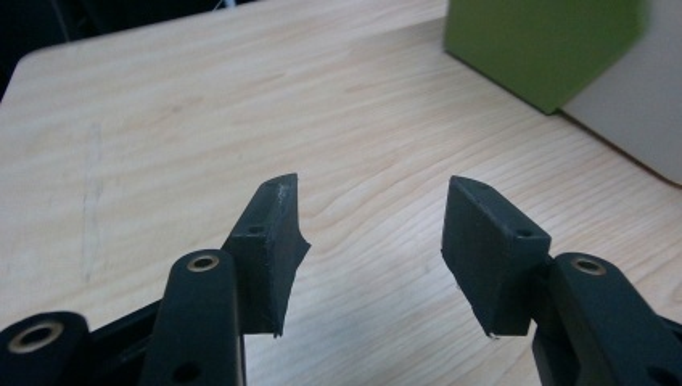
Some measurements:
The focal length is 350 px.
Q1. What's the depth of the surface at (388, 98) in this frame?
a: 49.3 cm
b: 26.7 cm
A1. b

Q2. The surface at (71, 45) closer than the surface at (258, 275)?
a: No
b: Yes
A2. a

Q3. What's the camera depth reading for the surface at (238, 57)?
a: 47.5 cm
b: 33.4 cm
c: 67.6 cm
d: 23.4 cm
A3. b

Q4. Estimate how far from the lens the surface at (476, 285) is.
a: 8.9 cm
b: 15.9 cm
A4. a

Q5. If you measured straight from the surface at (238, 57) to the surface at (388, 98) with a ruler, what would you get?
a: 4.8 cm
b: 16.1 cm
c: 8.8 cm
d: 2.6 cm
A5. b

